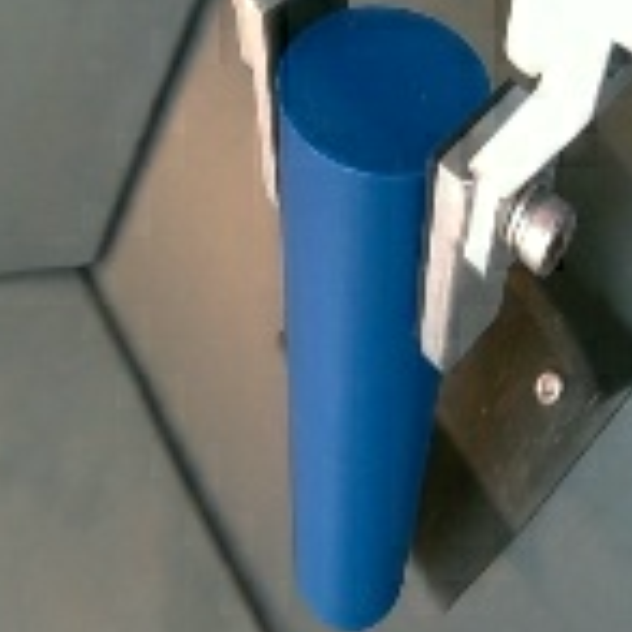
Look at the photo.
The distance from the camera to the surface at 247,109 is 37.2 cm.
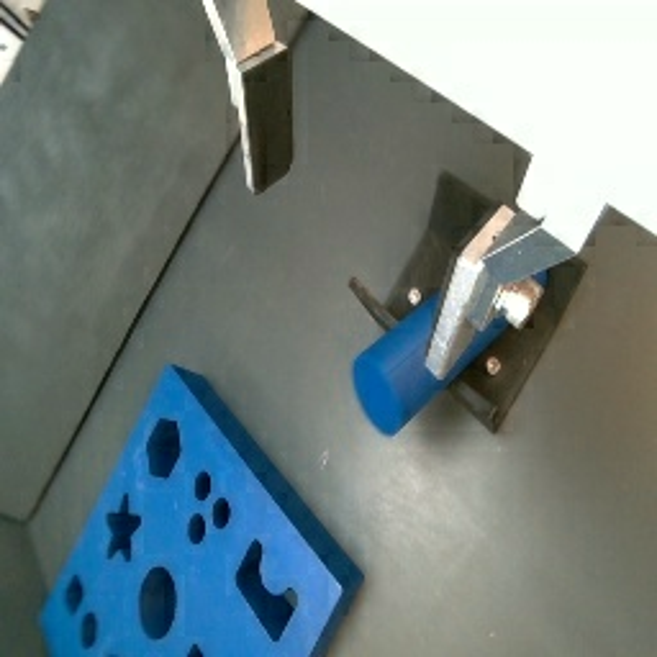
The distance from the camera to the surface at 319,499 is 35.2 cm.
